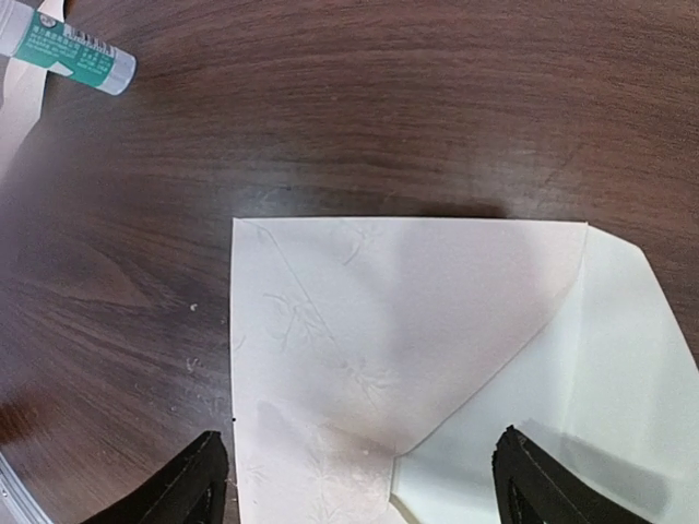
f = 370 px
Going from the top of the image toward the bottom, which do you get to later: the glue stick at (95, 57) or the envelope at (394, 341)?
Answer: The envelope.
Is a leftward move in the image the correct choice for getting from the envelope at (394, 341) to the glue stick at (95, 57)?
Answer: Yes.
Is the gripper's horizontal pixel coordinate smaller or larger than the glue stick at (95, 57)'s, when x is measured from the right edge of the camera image?
Answer: Smaller.
Sliding a ruler held flat across the picture from its top edge downward, which of the glue stick at (95, 57) or the envelope at (394, 341) does the ruler reach first?
Answer: The glue stick.
